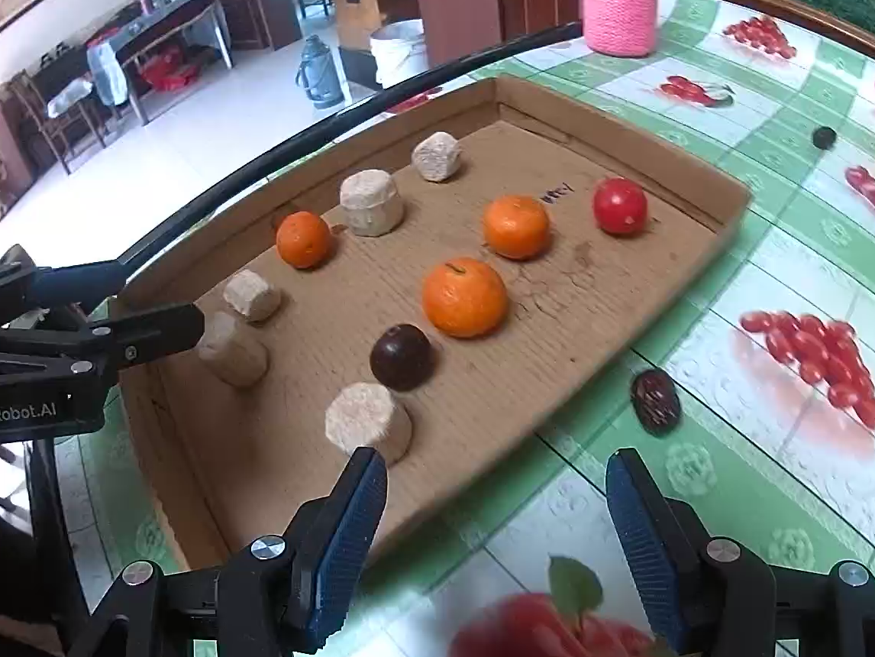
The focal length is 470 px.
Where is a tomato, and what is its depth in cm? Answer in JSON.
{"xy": [620, 205], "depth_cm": 22.3}
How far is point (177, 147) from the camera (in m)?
2.026
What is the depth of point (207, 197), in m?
0.293
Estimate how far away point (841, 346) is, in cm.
19.2
